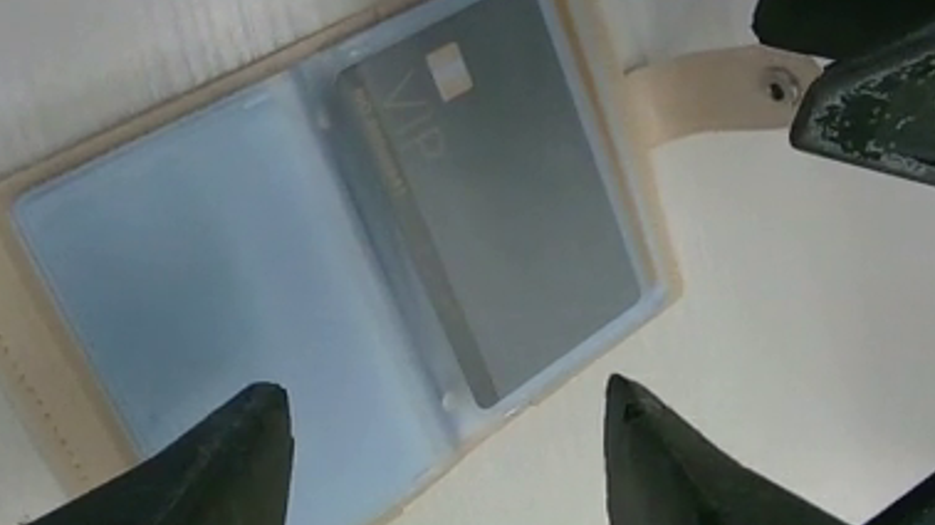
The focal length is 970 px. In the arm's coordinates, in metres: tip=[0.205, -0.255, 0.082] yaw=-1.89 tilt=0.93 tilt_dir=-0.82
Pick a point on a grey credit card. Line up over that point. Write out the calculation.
Grey credit card: at (471, 130)
Spot straight below the gripper: (283, 349)
Gap right in the image ≈ 0.045 m
Gap up in the image ≈ 0.046 m
Image right, in the arm's axes = (cos(yaw), sin(yaw)) = (cos(-1.89), sin(-1.89)) = (-0.314, -0.949)
Image up, in the arm's axes = (-sin(yaw), cos(yaw)) = (0.949, -0.314)
Move = gap right × image right + gap up × image up = 0.045 × (-0.314, -0.949) + 0.046 × (0.949, -0.314) = (0.030, -0.057) m
New position = tip + move = (0.205, -0.255) + (0.030, -0.057) = (0.235, -0.312) m
Distance to move = √(0.030² + (-0.057)²) = 0.064 m
Already lined up (within 0.02 m)? 0.064 ≥ 0.02, so no
